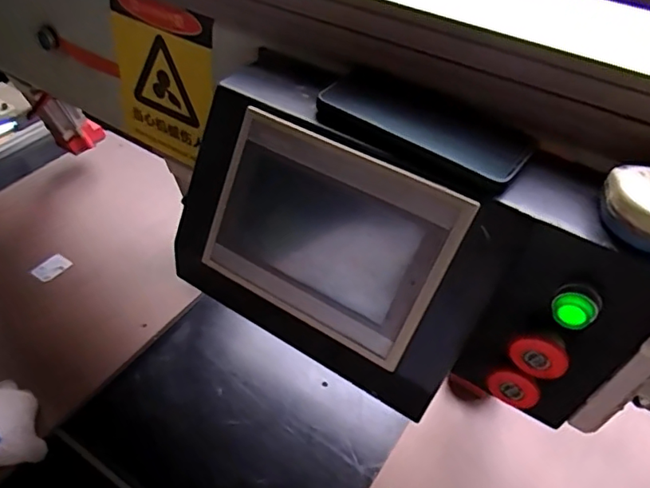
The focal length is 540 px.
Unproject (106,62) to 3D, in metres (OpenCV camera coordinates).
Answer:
(-0.265, -0.218, 0.636)

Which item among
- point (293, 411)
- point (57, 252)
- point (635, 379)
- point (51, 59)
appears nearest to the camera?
point (635, 379)

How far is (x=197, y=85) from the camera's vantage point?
1.948 ft

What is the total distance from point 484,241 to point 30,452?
56.1cm

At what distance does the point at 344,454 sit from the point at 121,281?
444 millimetres

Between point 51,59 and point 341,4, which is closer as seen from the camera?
point 341,4

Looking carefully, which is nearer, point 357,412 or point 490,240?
point 490,240

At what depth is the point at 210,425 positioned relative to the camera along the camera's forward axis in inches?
28.14

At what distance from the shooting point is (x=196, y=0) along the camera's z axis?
0.523m

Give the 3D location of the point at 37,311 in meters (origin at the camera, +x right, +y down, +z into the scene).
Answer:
(-0.457, 0.107, 0.794)

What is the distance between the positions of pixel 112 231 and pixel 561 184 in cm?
74.5

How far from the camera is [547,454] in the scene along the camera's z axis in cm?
72.8

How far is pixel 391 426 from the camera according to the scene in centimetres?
75.5

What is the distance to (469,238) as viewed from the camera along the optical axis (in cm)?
40.1

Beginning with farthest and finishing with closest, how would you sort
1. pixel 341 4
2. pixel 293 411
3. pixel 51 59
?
pixel 293 411
pixel 51 59
pixel 341 4

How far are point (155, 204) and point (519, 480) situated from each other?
28.88 inches

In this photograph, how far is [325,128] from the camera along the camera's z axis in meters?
0.446

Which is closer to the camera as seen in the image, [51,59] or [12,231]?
[51,59]

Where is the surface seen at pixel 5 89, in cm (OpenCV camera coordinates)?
(-73.0, -35.2, 116.7)

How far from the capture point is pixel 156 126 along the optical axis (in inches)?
25.86

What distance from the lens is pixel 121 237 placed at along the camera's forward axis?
36.32 inches

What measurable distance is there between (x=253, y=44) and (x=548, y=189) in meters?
0.294

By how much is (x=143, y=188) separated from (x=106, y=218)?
102 millimetres
